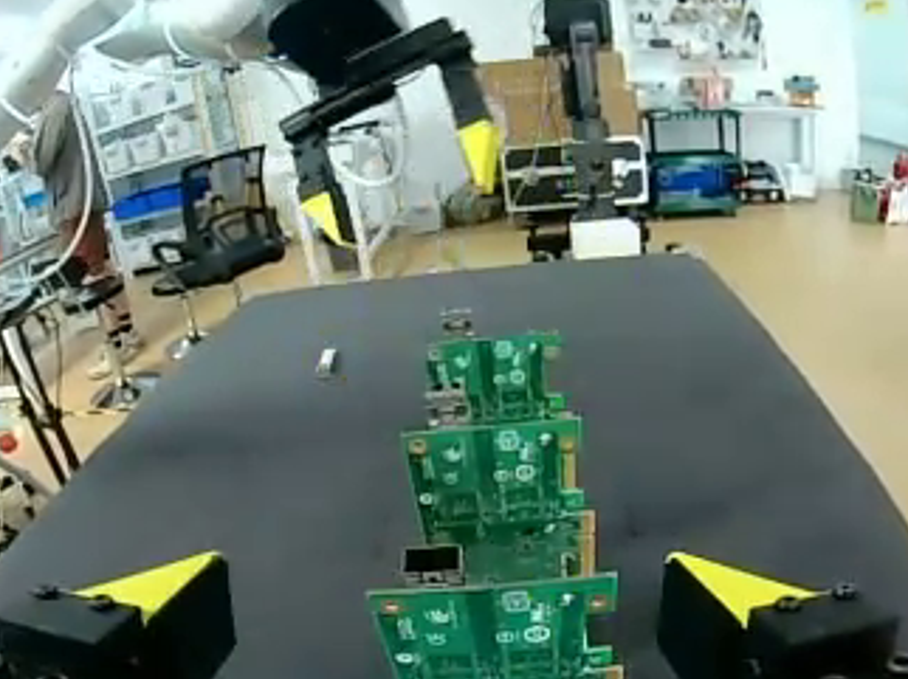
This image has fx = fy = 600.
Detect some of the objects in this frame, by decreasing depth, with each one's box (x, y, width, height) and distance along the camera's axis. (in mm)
1. cardboard box: [479, 51, 161, 96]; 3491 mm
2. black office chair: [152, 147, 133, 211]; 2449 mm
3. green circuit board: [429, 332, 135, 91]; 285 mm
4. green circuit board: [403, 417, 181, 127]; 221 mm

